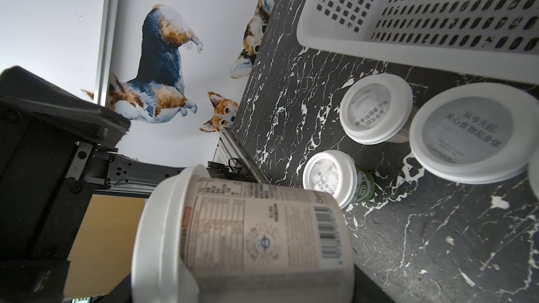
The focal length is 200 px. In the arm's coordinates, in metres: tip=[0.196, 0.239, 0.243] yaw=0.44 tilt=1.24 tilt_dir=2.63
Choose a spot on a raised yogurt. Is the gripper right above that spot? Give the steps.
Raised yogurt: at (264, 233)
Spot straight below the gripper: (444, 257)
Error right in the image ≈ 0.027 m (measured in the arm's xy plane; from this camera angle, the point appears left of the landing spot)
Error up in the image ≈ 0.011 m
Image right, in the arm's axes = (cos(yaw), sin(yaw)) = (cos(0.44), sin(0.44)) = (0.905, 0.426)
Image up, in the arm's axes = (-sin(yaw), cos(yaw)) = (-0.426, 0.905)
Move = error right × image right + error up × image up = 0.027 × (0.905, 0.426) + 0.011 × (-0.426, 0.905) = (0.020, 0.021) m
New position = tip + move = (0.196, 0.239) + (0.020, 0.021) = (0.216, 0.260) m
Length of the move = √(0.020² + 0.021²) = 0.029 m
Lined up (within 0.02 m)? 0.029 ≥ 0.02, so no
